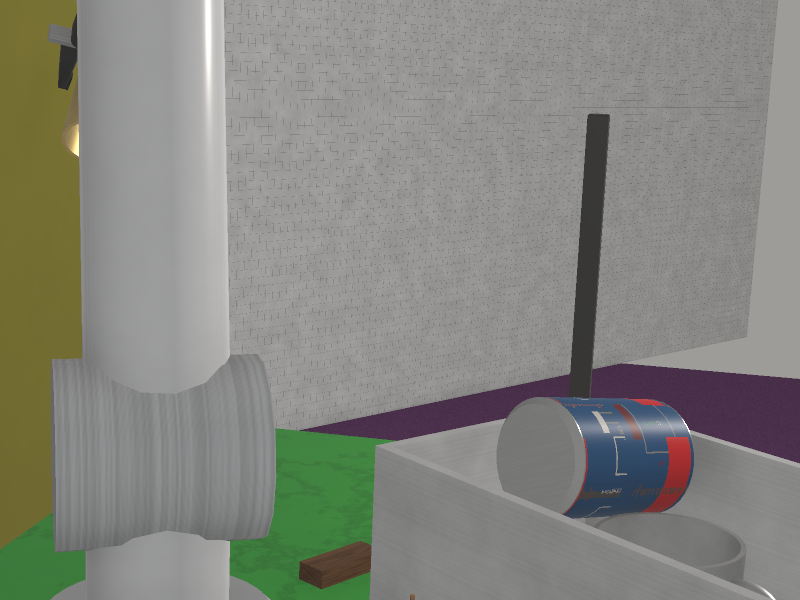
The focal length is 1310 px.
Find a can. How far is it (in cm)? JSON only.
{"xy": [596, 455], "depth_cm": 76.5}
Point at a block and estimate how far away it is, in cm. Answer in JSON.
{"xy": [336, 565], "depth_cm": 89.5}
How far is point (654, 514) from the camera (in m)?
0.815
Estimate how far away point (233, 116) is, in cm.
392.7
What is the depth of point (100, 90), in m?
0.711
